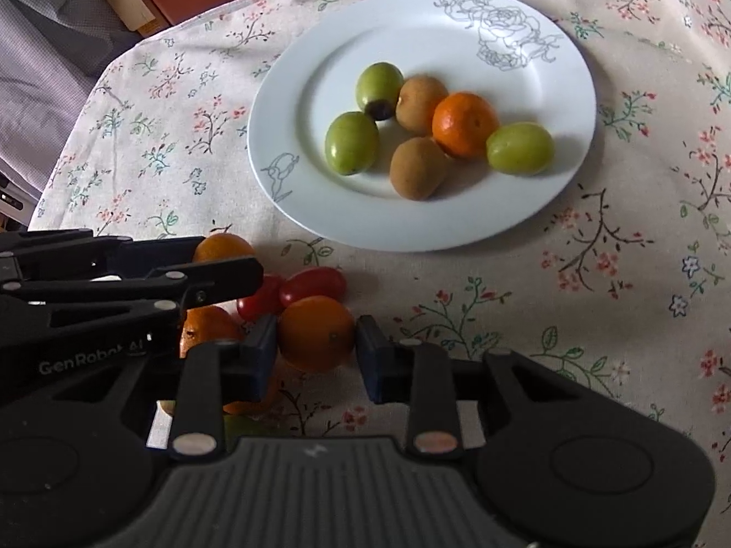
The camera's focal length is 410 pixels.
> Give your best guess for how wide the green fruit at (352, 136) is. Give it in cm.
Looks like 2.7 centimeters.
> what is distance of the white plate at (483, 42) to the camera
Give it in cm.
Looks like 22.4 centimeters.
